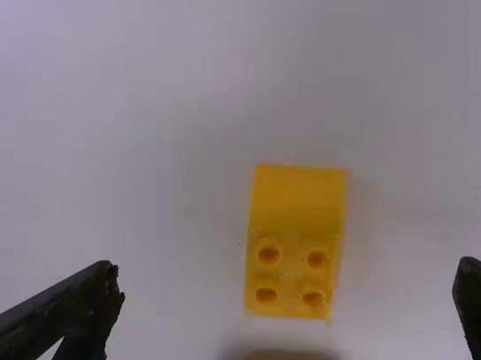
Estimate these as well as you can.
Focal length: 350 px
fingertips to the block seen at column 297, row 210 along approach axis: 1.9 cm.
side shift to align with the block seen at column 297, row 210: Right by 0.3 cm.
